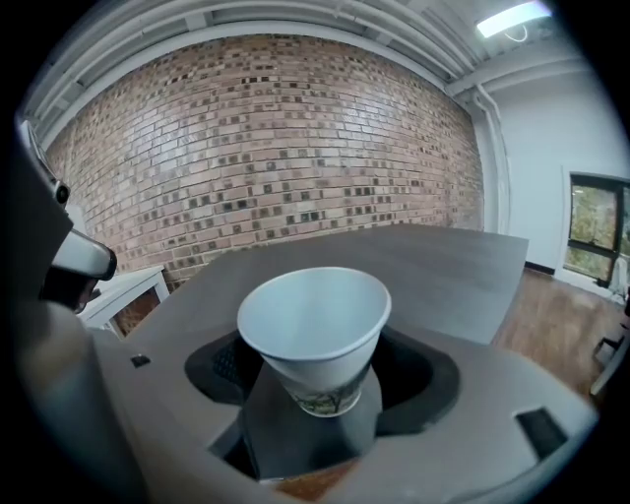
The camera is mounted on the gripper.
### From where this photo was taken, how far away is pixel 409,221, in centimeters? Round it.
Maybe 104 centimetres.

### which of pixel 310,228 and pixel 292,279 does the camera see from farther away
Pixel 310,228 is the farther one.

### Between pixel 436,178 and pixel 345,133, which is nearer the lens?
Should be pixel 345,133.

